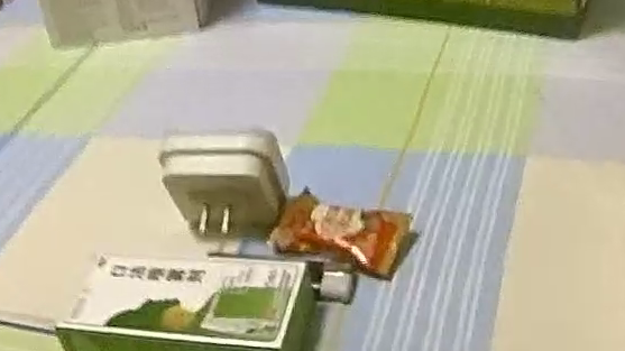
Knock the red candy wrapper into the white charger plug: which way does the white charger plug go on camera, left or right?

Left

Which of the two gets the larger horizontal pixel coordinate, the red candy wrapper or the white charger plug?

The red candy wrapper

Tearing strips off a print of this image starting at its top, which of the red candy wrapper or the white charger plug is torn away first?

The white charger plug

